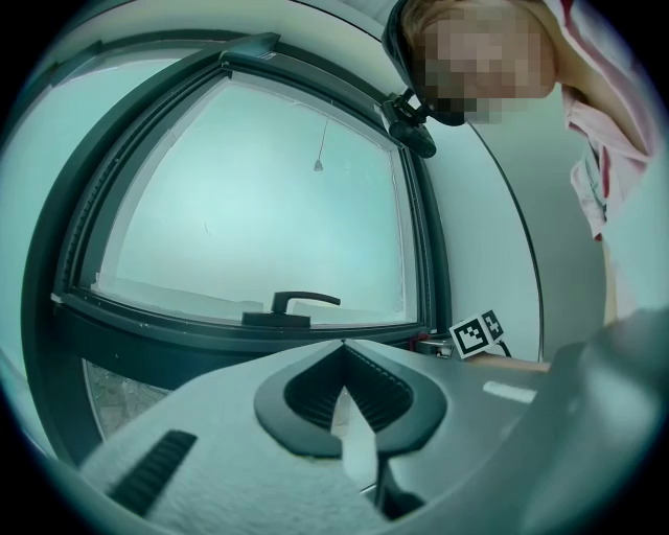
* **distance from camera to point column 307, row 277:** 338 mm.
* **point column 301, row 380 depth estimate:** 65 mm.
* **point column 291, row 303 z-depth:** 307 mm.
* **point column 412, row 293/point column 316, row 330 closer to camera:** Point column 316, row 330.
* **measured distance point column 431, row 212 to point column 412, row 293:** 288 mm.
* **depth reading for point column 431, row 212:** 491 mm.
